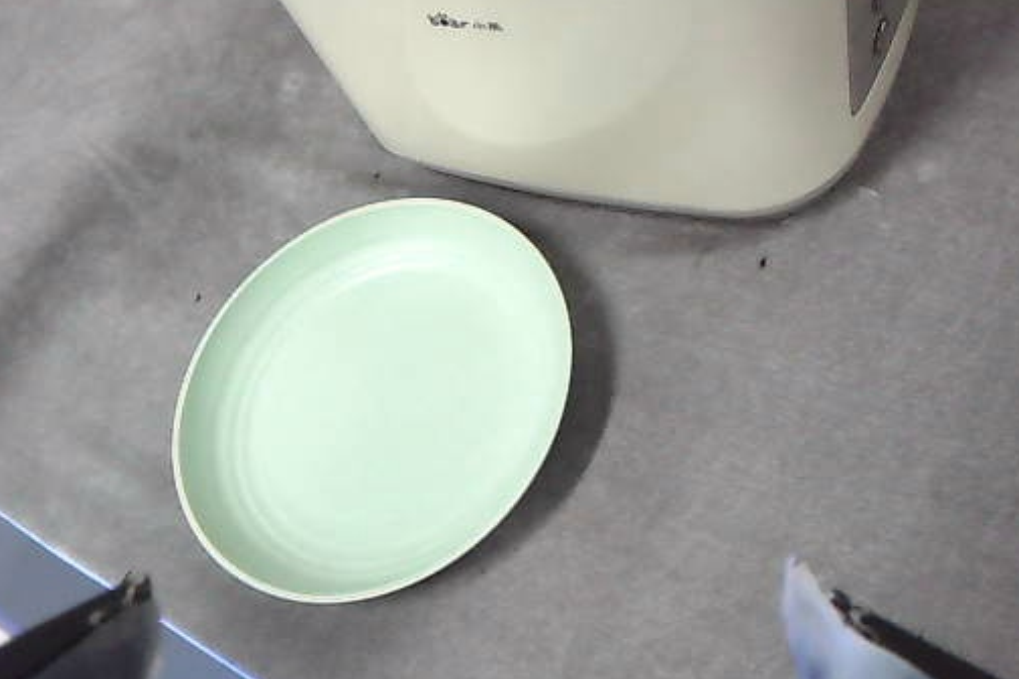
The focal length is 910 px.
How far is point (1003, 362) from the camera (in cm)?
33.8
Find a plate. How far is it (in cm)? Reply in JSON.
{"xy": [375, 399], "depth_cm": 43.0}
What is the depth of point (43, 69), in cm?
66.2
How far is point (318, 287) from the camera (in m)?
0.468
